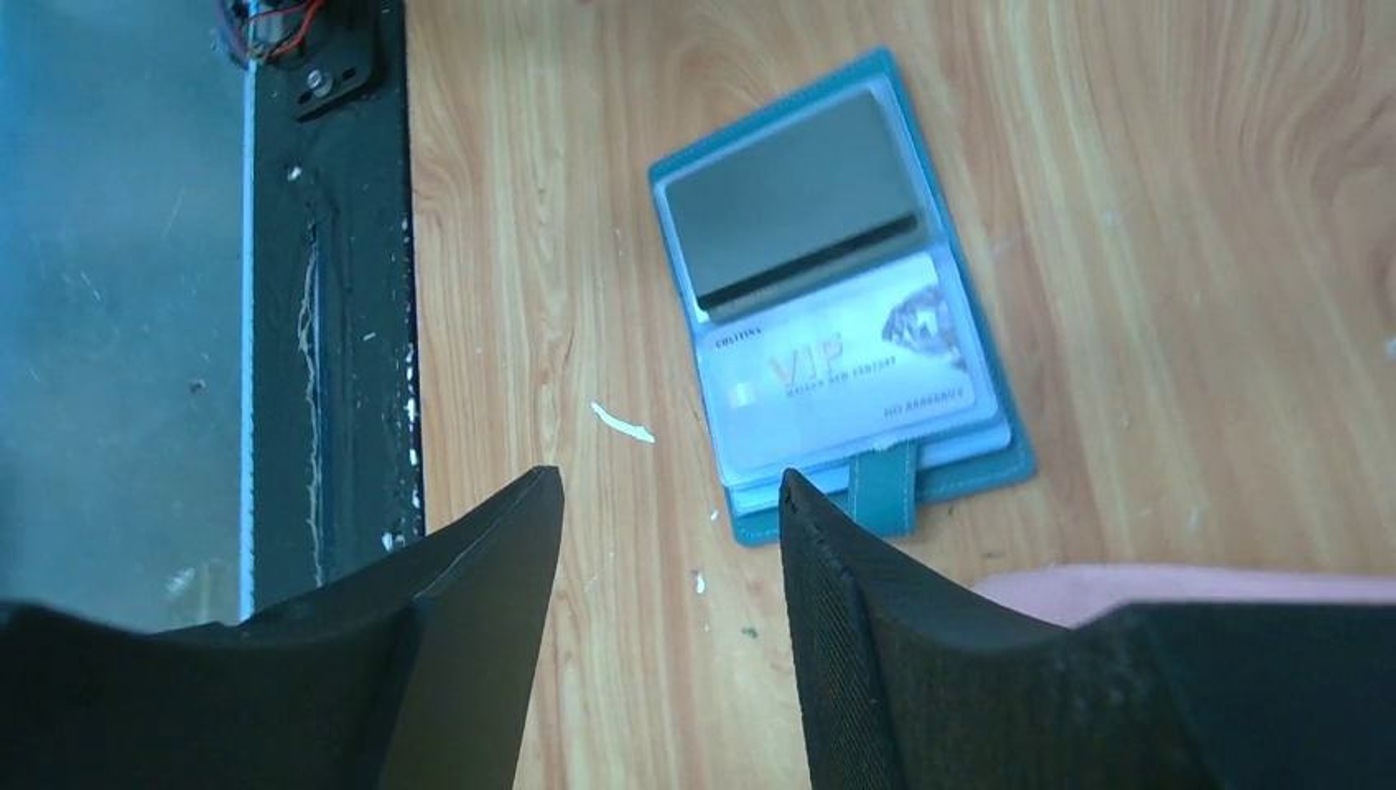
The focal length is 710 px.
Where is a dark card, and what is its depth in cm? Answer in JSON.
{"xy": [791, 198], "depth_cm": 25.8}
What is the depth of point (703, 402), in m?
0.275
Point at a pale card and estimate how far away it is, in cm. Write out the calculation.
Position in the image: (848, 371)
Edge pixels: (708, 406), (972, 329)
Size in the image = √((972 − 708)² + (406 − 329)²) = 275 px
Real size ≈ 9.3 cm
Depth = focal length × real size ÷ size in the image = 710 × 9.3 ÷ 275 = 24.0 cm
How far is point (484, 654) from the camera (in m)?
0.095
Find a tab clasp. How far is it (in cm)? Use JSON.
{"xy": [881, 486], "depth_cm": 22.7}
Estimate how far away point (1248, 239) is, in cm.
20.6
